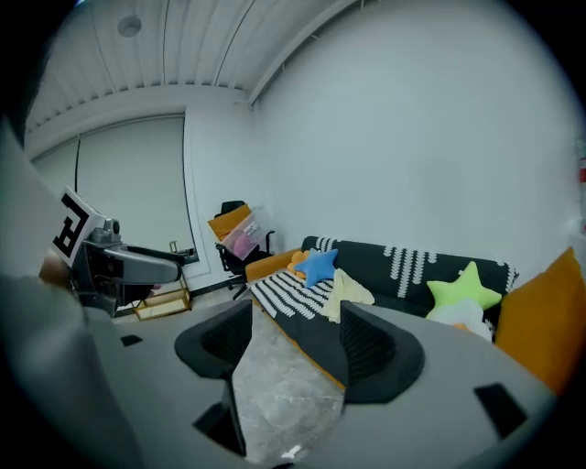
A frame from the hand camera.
**Question:** Identify whichever of the black striped sofa at (412, 267) and point (344, 125) lies farther from the camera.
**Answer:** Point (344, 125)

**Question:** Would you say the pale yellow cloth at (350, 292) or the blue star cushion at (320, 267) is farther from the camera?
**Answer:** The blue star cushion

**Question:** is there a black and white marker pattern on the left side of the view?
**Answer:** Yes

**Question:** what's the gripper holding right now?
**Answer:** Nothing, the jaws are open and empty

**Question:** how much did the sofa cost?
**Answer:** Can't tell from a photo

**Question:** If I drew a straight line from point (326, 189) to the pale yellow cloth at (350, 292), how long would it be (cm)? A rough figure will do. Don't use digits.
**Answer:** Eighty-one centimetres

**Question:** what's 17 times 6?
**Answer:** 102

